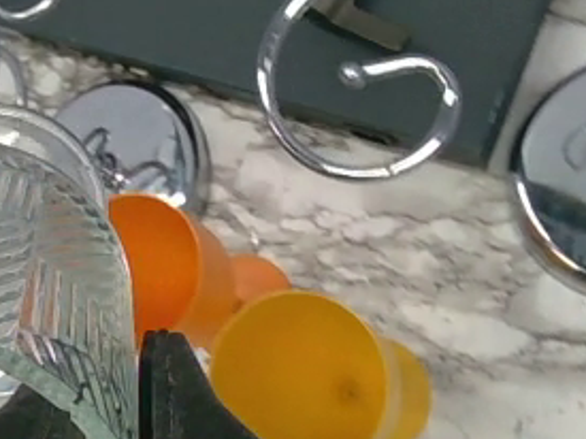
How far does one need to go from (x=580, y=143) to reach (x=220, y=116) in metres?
0.237

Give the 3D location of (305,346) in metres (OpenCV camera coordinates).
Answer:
(0.005, 0.060, 0.397)

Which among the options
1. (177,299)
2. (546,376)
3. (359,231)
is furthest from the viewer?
(359,231)

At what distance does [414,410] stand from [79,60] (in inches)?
14.49

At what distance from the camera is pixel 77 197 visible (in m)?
0.151

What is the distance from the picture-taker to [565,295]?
0.512 m

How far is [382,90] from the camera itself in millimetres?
524

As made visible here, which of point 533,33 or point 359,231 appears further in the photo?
point 359,231

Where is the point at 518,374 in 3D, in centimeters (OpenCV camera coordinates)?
(12.9, 9.0, 51.0)

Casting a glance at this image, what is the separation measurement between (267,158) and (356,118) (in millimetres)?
85

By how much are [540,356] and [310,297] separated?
18.6 cm

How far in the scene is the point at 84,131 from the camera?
0.616 m

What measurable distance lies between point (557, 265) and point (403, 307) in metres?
0.092

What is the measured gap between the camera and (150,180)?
592mm

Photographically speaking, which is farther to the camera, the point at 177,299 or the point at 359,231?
the point at 359,231

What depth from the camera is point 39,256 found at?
0.124 meters

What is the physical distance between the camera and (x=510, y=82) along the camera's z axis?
0.506 meters

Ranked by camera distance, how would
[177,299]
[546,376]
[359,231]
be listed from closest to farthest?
[177,299] → [546,376] → [359,231]

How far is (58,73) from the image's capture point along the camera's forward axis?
65.7 cm

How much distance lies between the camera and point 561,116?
1.705 ft

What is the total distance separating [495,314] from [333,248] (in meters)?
0.108

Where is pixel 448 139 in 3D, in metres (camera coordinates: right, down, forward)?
(0.087, -0.045, 0.495)
